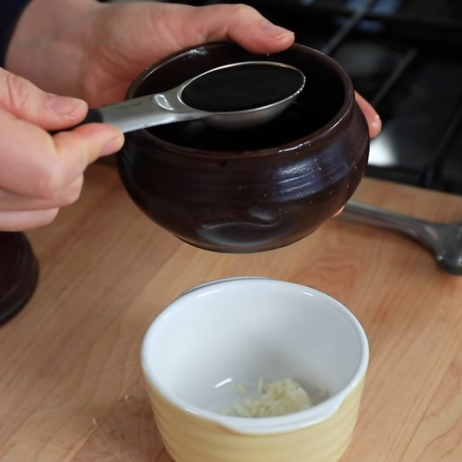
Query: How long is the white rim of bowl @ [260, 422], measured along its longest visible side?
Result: about 0.091 meters
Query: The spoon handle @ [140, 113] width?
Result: about 0.013 meters
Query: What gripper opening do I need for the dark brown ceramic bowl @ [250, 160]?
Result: about 0.105 meters
